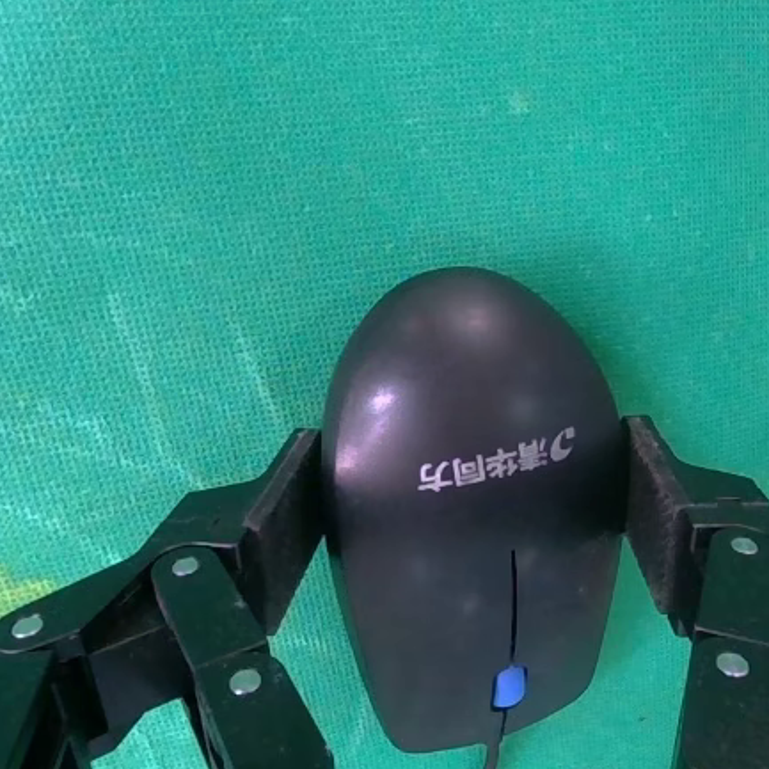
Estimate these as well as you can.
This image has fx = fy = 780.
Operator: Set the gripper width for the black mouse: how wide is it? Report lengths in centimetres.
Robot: About 5.7 centimeters.
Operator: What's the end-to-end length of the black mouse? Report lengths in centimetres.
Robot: About 9.4 centimeters.
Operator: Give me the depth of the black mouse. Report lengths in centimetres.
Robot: About 13.4 centimeters.
